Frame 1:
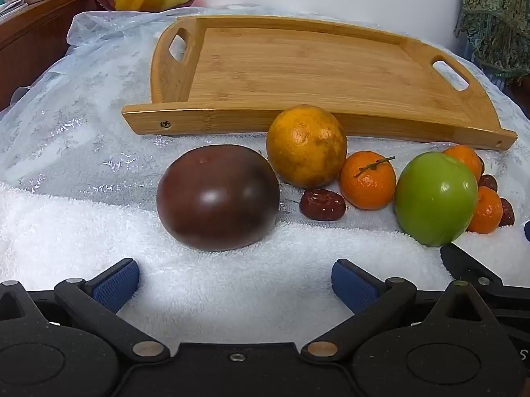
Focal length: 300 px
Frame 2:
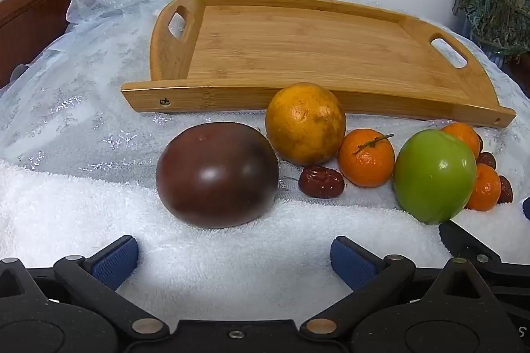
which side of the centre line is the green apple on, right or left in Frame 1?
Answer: Right.
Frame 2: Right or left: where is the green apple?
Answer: Right.
